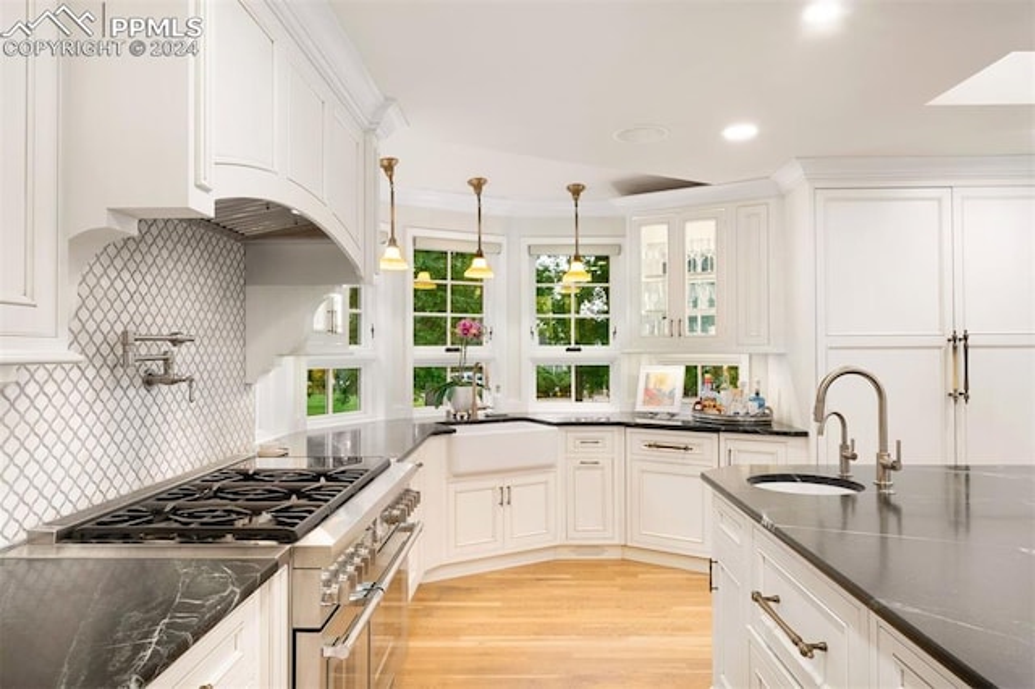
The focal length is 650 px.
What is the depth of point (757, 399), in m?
4.219
